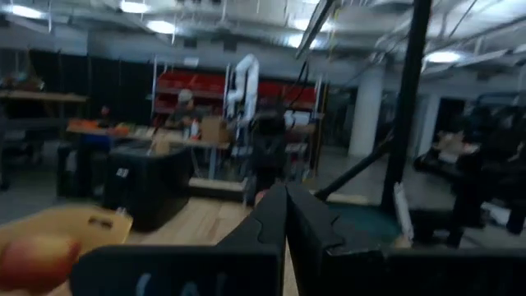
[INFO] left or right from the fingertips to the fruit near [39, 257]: left
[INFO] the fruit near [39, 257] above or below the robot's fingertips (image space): below
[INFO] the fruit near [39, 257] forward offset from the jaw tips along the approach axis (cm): 18
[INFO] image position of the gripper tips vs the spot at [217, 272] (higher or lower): higher
